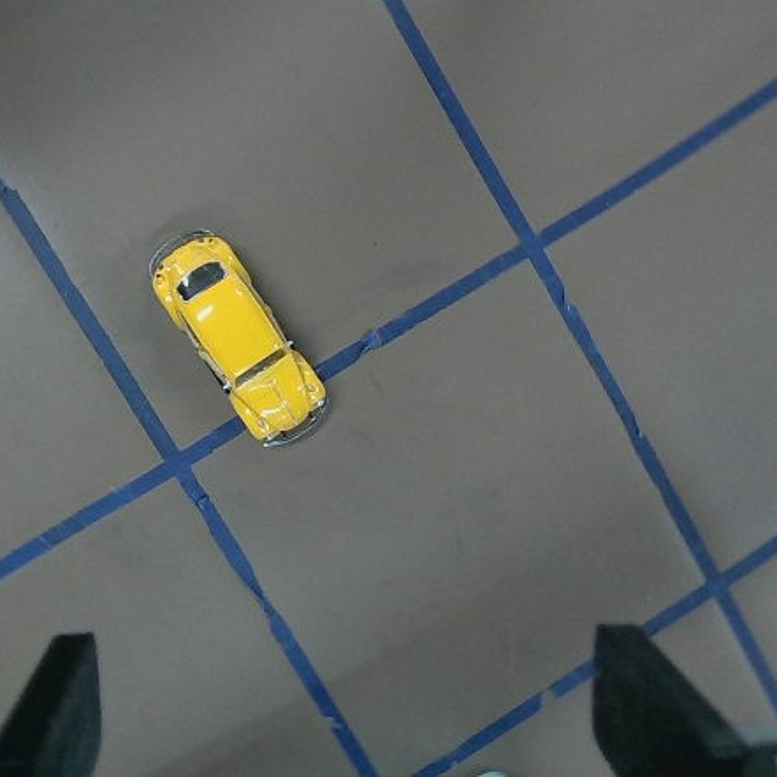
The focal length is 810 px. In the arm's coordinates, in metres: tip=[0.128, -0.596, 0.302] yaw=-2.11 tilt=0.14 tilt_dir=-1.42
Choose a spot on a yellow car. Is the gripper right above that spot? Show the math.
Yellow car: pixel (199, 280)
Spot straight below the gripper: (246, 455)
Gap right in the picture ≈ -0.026 m
Gap up in the picture ≈ 0.098 m
Picture right, in the arm's axes = (cos(yaw), sin(yaw)) = (cos(-2.11), sin(-2.11)) = (-0.513, -0.858)
Picture up, in the arm's axes = (-sin(yaw), cos(yaw)) = (0.858, -0.513)
Move = gap right * picture right + gap up * picture up = -0.026 * (-0.513, -0.858) + 0.098 * (0.858, -0.513) = (0.097, -0.028) m
Goal = tip + move = (0.128, -0.596) + (0.097, -0.028) = (0.225, -0.624) m
Length of the move = sqrt(0.097^2 + (-0.028)^2) = 0.101 m
Lined up (within 0.02 m)? 0.101 >= 0.02, so no
